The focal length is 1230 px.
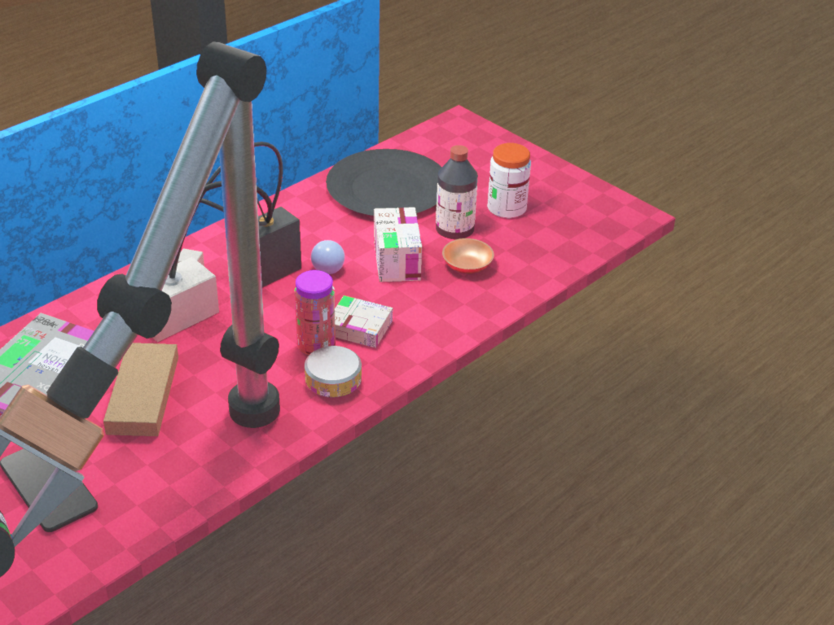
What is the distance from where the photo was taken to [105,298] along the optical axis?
54.34 inches

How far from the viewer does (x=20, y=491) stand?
1.66m

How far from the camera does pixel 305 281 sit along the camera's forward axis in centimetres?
184.0

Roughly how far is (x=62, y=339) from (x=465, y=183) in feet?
2.31

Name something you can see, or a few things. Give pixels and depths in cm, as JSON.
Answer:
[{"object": "bowl", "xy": [467, 255], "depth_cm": 211.0}]

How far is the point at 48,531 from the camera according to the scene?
1619 millimetres

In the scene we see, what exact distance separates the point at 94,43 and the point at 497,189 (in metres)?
2.90

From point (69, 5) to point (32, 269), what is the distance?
291.5 centimetres

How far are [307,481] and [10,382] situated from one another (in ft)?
3.92

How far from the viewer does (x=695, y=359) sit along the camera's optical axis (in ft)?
10.86

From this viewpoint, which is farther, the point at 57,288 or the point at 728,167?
the point at 728,167

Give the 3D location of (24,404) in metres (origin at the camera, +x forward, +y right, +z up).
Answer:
(1.349, -0.429, -0.100)

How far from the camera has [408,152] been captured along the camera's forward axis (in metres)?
2.34

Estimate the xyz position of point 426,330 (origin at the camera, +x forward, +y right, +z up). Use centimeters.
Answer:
(195.9, 1.5, -2.9)

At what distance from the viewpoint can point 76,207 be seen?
2.26 metres

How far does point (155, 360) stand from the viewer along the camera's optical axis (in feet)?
6.05

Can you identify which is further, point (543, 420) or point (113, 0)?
point (113, 0)

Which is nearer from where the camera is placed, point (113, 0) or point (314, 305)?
point (314, 305)
